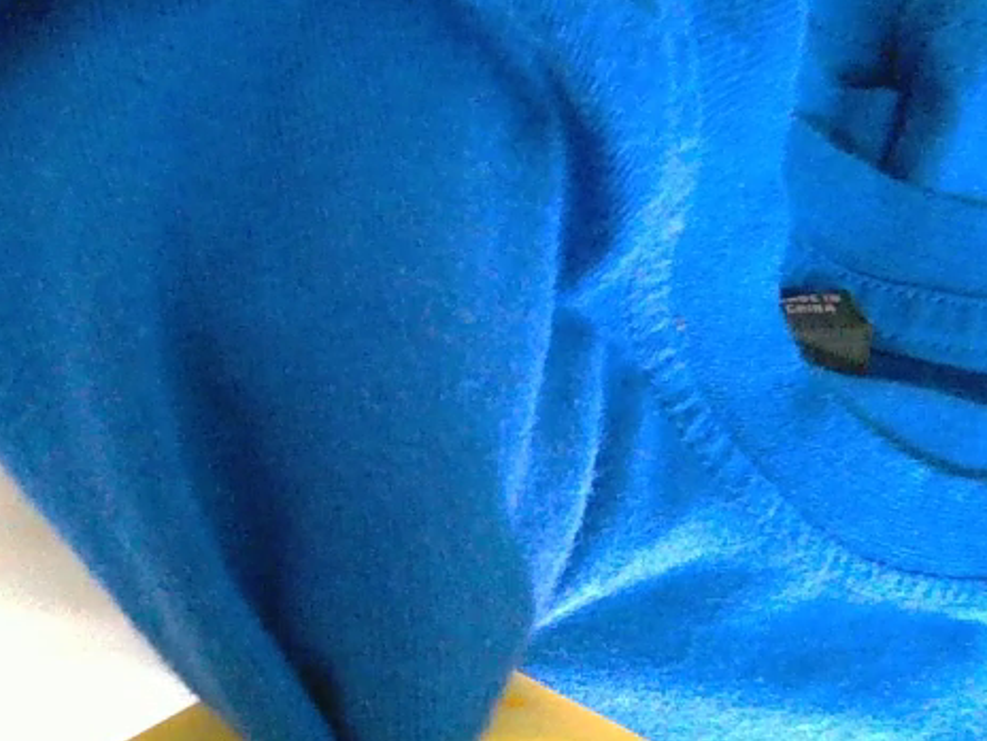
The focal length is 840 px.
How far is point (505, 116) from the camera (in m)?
0.089
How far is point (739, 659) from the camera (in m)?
0.135
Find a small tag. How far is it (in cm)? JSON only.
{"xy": [832, 333], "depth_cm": 13.4}
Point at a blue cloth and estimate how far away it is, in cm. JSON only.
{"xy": [345, 233], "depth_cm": 8.0}
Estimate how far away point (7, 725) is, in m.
0.130
